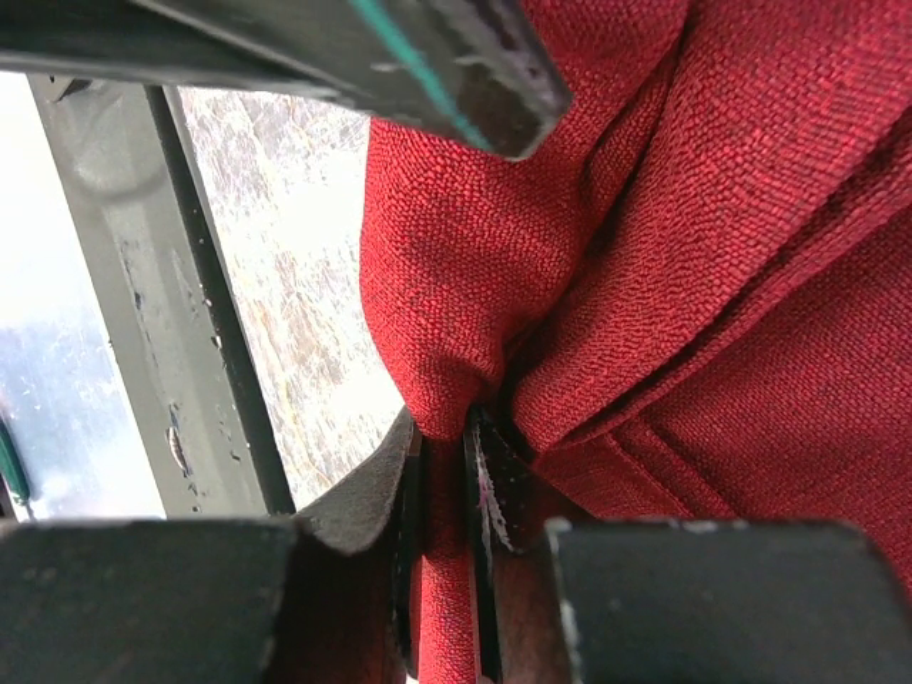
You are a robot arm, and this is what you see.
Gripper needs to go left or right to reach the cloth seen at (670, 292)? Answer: Right.
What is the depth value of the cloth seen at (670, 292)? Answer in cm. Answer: 10.2 centimeters.
